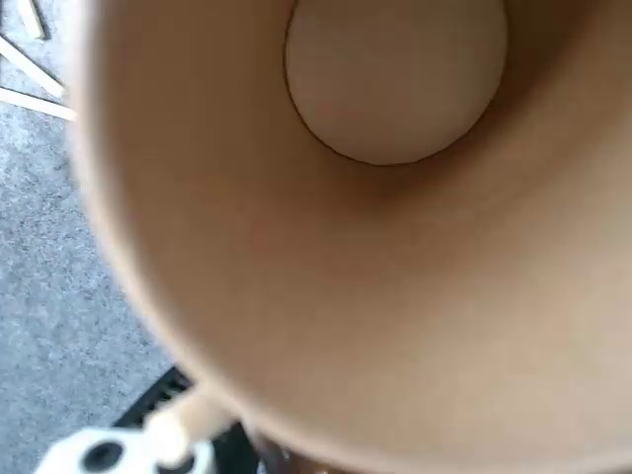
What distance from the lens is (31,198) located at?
0.764 ft

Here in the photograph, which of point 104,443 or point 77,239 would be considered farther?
point 77,239

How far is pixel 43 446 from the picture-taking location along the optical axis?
0.968ft

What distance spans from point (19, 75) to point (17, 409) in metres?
0.207

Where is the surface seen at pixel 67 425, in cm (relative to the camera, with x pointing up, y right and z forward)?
(-12.1, -15.9, 28.7)

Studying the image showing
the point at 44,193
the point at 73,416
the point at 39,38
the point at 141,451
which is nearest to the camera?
the point at 141,451

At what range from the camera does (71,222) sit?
0.236 metres

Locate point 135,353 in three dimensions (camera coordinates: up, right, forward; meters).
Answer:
(-0.068, -0.106, 0.263)

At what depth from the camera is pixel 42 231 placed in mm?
239

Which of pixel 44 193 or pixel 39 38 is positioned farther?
pixel 44 193

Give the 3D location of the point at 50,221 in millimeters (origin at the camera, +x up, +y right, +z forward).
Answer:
(8, -140, 237)

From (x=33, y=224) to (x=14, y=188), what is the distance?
2.1 centimetres

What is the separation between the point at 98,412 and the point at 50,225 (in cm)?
12.4

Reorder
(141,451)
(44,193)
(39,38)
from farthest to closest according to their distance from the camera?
(44,193), (39,38), (141,451)

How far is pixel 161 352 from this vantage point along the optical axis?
0.261 m

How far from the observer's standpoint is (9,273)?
249mm

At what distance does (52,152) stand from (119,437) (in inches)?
7.59

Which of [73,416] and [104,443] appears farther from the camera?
[73,416]

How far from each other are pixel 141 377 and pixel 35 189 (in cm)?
12.2

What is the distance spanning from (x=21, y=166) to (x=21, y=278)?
0.065 metres

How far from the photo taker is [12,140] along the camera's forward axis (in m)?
0.222

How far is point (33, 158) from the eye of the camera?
0.225m

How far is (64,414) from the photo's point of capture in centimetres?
28.3
